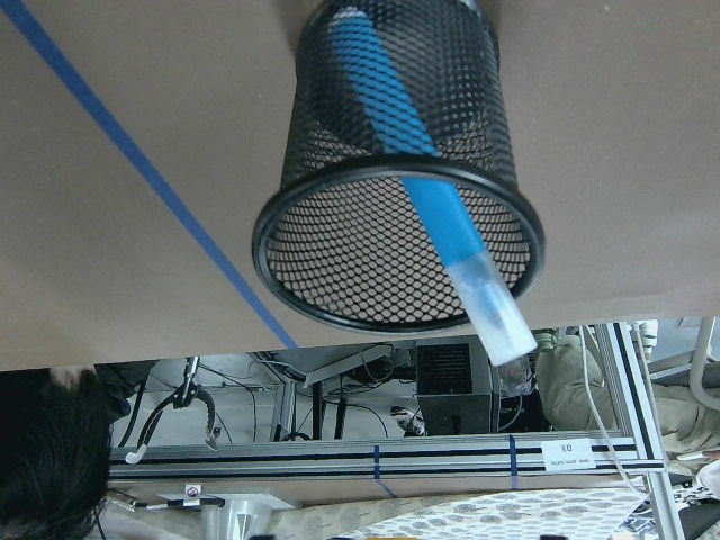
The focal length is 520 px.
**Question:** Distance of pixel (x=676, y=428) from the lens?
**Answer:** 147.5cm

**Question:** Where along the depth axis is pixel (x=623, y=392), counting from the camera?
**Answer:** 91.8cm

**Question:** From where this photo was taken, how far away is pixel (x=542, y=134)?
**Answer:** 24.3cm

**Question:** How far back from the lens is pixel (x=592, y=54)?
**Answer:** 20.8cm

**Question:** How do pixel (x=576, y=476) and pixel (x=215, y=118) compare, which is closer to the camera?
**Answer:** Pixel (x=215, y=118)

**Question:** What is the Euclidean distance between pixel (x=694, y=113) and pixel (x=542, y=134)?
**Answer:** 6.5cm

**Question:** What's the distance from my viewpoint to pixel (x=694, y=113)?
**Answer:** 22.9cm

